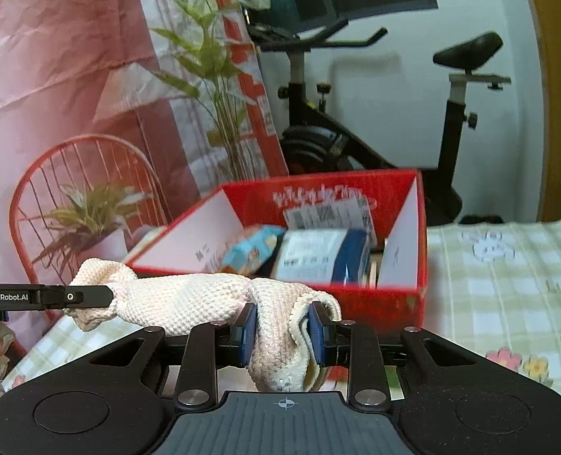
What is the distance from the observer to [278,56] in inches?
44.63

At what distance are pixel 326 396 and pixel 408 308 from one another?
146 millimetres

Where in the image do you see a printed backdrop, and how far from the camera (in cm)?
(76, 99), 52.5 cm

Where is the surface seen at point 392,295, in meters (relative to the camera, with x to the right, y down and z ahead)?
(0.072, 0.044, 0.181)

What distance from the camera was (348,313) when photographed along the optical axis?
20.3cm

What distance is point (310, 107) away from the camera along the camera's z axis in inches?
41.63

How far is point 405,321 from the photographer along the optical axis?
188mm

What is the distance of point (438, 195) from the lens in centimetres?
93.0

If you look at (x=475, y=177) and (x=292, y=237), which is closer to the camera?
(x=292, y=237)

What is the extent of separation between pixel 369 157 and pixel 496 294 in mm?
811

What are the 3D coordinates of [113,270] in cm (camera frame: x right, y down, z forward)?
(-15.5, 3.9, 24.7)

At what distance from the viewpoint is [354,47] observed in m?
1.034

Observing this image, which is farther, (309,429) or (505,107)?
(505,107)

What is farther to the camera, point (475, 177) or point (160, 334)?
point (475, 177)

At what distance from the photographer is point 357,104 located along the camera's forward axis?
121.5 centimetres

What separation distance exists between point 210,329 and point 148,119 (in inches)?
29.61

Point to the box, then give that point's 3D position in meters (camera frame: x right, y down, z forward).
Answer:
[401, 299], at (0.078, 0.046, 0.180)

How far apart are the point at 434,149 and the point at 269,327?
123.3cm

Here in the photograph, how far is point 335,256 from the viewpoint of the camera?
344 mm

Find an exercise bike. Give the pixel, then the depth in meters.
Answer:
(340,135), 1.057 meters
